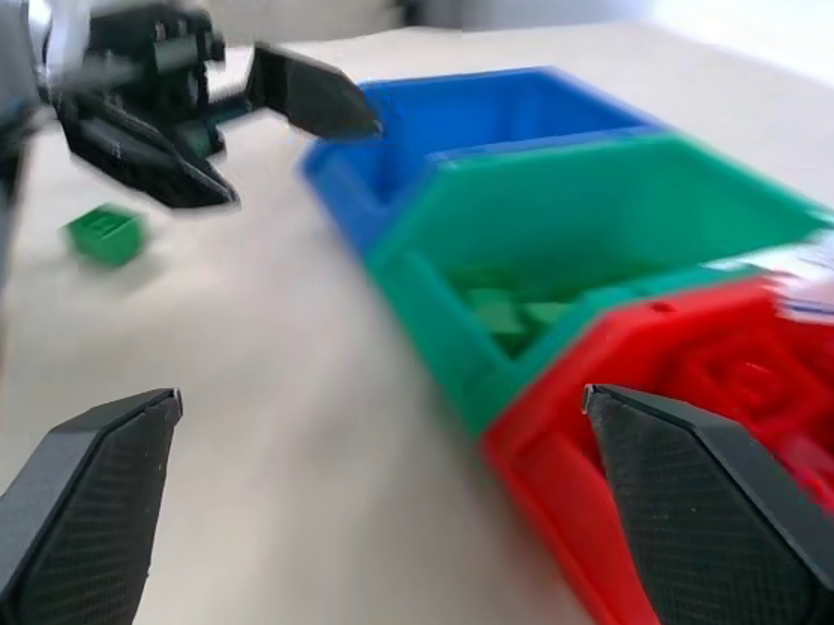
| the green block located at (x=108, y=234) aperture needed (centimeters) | 4.4 |
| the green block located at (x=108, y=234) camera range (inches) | 13.5 |
